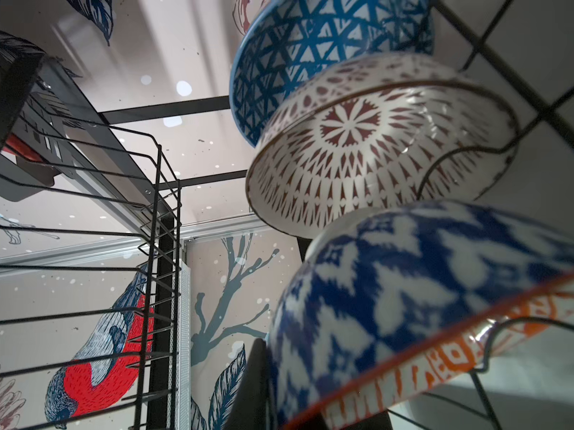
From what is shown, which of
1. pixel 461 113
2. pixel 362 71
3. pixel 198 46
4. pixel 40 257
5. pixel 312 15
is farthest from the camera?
pixel 40 257

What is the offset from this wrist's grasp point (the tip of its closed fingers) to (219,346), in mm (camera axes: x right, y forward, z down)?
(-163, 491, 251)

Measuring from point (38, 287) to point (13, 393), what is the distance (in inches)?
8.88

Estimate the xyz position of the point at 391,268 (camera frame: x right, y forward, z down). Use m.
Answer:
(0.024, 0.057, 0.012)

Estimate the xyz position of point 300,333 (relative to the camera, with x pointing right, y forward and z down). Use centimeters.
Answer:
(0.3, 6.3, 2.9)

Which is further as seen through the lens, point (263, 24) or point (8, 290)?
point (8, 290)

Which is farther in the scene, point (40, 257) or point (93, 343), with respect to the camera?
point (40, 257)

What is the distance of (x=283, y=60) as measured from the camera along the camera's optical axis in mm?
155

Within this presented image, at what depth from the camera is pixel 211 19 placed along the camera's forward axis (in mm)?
293

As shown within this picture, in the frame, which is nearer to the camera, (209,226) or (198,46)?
(198,46)

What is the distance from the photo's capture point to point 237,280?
656 mm

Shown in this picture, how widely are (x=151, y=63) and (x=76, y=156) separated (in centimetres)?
17.8

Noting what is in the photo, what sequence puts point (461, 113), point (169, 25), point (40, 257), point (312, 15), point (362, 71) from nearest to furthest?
point (362, 71) < point (461, 113) < point (312, 15) < point (169, 25) < point (40, 257)

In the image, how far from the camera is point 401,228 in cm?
6.5

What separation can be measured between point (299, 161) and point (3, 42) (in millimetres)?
399

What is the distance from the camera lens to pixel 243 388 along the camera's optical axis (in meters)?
0.07

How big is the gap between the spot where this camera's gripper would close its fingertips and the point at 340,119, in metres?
0.12

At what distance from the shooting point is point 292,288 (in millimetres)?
77

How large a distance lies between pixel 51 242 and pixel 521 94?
2.881 ft

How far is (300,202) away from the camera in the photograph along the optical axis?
0.16 metres

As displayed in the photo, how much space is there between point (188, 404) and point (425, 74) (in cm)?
64.1

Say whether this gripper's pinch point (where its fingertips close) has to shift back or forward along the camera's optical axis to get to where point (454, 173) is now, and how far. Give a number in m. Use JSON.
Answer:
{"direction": "forward", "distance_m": 0.031}

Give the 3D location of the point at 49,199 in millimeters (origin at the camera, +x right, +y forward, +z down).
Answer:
(-506, 487, -31)

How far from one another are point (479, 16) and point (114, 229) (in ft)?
2.46

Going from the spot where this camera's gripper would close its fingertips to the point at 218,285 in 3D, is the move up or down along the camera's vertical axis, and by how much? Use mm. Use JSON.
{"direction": "down", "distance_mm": 127}

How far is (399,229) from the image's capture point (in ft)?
0.21

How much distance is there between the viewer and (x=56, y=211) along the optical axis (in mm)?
519
